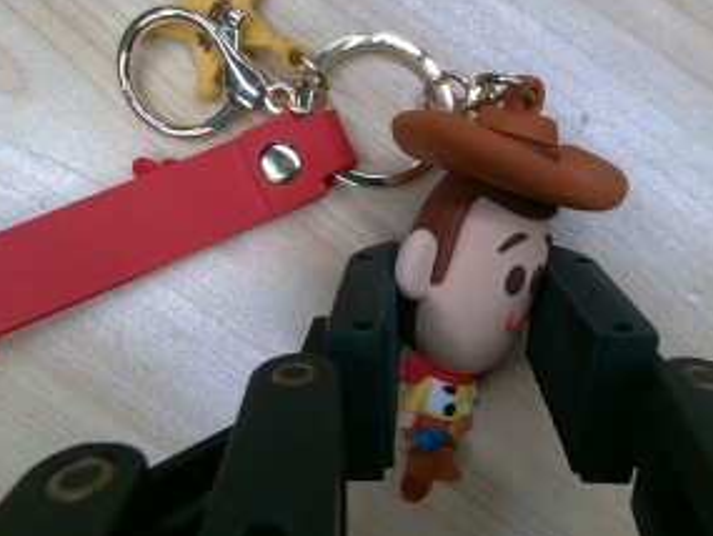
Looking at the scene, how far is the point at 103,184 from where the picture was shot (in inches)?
4.41

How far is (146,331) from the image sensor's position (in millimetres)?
113

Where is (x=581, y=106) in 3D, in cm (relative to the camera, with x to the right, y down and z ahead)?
(4.6, -3.3, 10.6)

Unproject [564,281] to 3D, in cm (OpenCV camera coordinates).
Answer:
(3.2, 0.2, 8.1)

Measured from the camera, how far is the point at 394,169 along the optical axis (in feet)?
0.36

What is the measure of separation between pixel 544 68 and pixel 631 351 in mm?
64

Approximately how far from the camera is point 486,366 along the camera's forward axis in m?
0.09

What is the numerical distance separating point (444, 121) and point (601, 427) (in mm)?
49

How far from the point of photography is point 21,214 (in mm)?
113

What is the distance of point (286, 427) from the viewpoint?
0.205ft

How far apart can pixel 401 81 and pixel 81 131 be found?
0.06 meters

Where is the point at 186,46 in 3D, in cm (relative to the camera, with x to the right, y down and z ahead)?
(-3.2, -4.3, 11.0)

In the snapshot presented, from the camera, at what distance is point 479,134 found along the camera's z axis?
0.07 m

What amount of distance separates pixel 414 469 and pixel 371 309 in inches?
1.20

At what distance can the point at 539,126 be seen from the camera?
8.0 centimetres

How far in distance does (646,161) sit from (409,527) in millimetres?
91

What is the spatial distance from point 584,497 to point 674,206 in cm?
6.5

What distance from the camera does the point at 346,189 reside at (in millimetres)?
110
